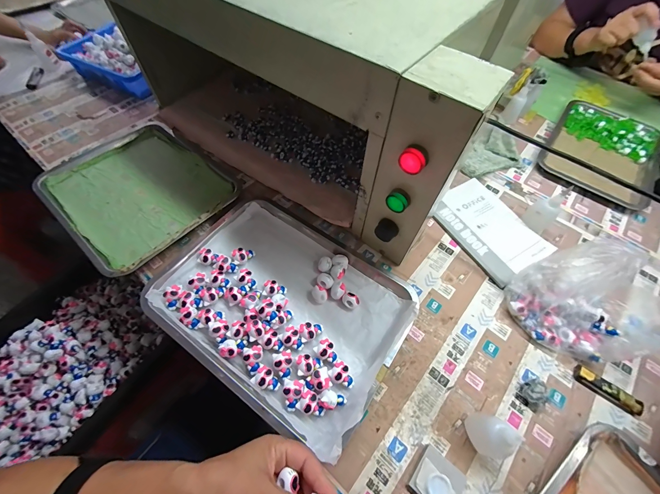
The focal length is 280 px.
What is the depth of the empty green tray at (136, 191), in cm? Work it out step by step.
Opposite edges: (70, 235), (193, 150)
Real size: about 28.3 cm
Apparent size = sqrt((193 - 70)^2 + (235 - 150)^2) = 150 px
Depth = focal length * real size / apparent size = 280 * 28.3 / 150 = 52.8 cm
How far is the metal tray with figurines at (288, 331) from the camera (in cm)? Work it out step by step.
Opposite edges: (144, 286), (362, 414)
Real size: about 38.1 cm
Apparent size = sqrt((362 - 144)^2 + (414 - 286)^2) = 253 px
Depth = focal length * real size / apparent size = 280 * 38.1 / 253 = 42.2 cm
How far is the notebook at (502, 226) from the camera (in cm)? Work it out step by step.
Opposite edges: (450, 188), (528, 266)
Real size: about 20.3 cm
Apparent size = sqrt((528 - 450)^2 + (266 - 188)^2) = 110 px
Depth = focal length * real size / apparent size = 280 * 20.3 / 110 = 51.7 cm
